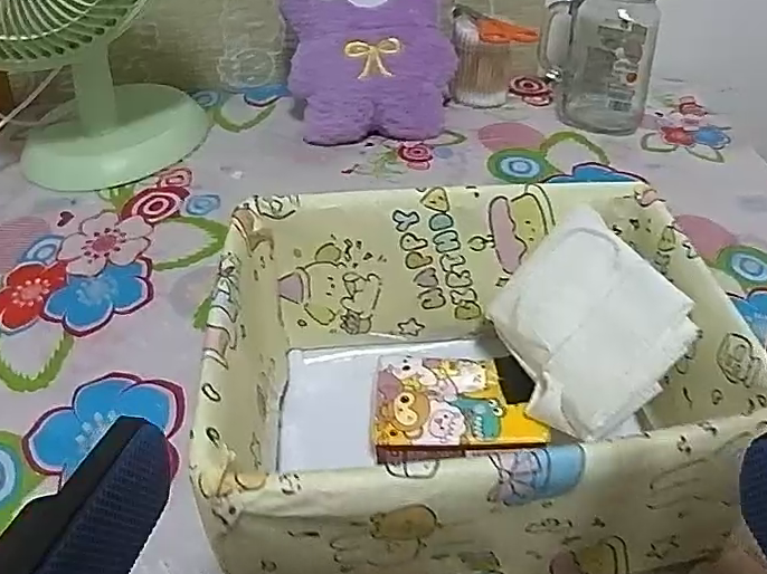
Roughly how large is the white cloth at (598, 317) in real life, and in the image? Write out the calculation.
Physical size ~ 6.7 cm
Opposite edges: (537, 385), (648, 263)
Size in the image = sqrt((648 - 537)**2 + (385 - 263)**2) = 165 px
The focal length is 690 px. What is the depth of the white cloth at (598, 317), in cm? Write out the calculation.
Distance from the camera = focal length * physical size / size in the image = 690 * 6.7 / 165 = 28.0 cm
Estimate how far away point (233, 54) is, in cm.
63.3
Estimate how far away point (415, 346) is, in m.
0.340
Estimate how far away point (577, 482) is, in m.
0.191
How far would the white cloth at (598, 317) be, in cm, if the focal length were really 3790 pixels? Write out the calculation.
Distance from the camera = focal length * physical size / size in the image = 3790 * 6.7 / 165 = 153.9 cm
